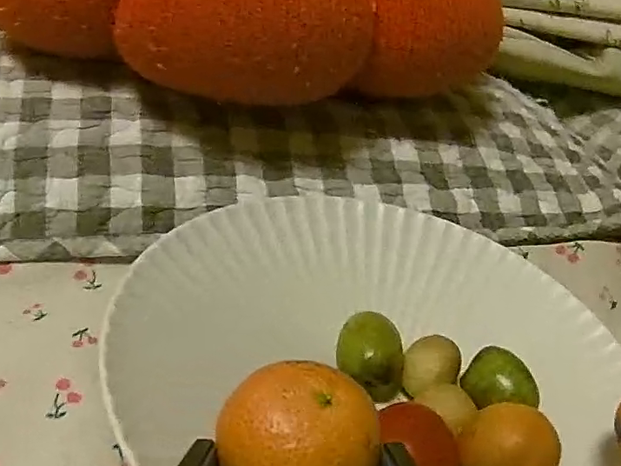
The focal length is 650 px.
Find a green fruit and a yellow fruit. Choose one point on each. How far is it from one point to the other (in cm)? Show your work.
Green fruit: at (493, 376), depth ≈ 23.2 cm
Yellow fruit: at (296, 431), depth ≈ 13.5 cm
Difference across the image ≈ 7.2 cm
Depth difference = 23.2 - 13.5 = 9.7 cm
Distance = √(difference across the image² + depth difference²) = √(7.2² + 9.7²) = 12.1 cm
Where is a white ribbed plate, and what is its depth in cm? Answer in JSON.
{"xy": [247, 286], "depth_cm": 25.5}
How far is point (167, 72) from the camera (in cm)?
28.2
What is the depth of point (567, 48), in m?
0.52
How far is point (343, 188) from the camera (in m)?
0.33
